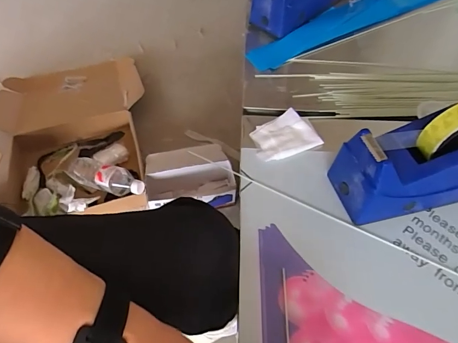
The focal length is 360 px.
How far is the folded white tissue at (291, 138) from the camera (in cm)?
46.4
